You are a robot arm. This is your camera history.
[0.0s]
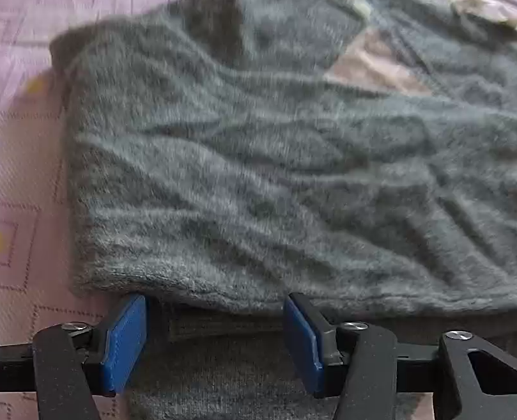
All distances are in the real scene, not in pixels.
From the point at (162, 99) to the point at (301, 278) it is 10 centimetres.
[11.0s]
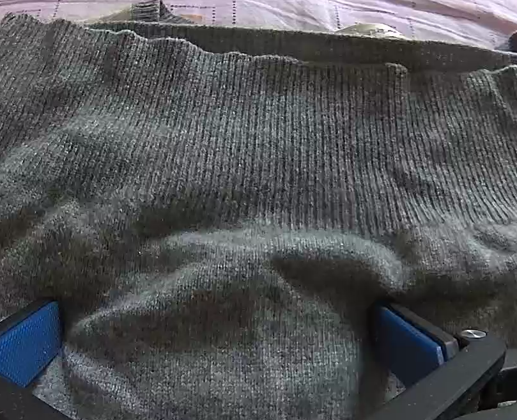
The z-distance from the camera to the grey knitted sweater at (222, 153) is 15 centimetres.
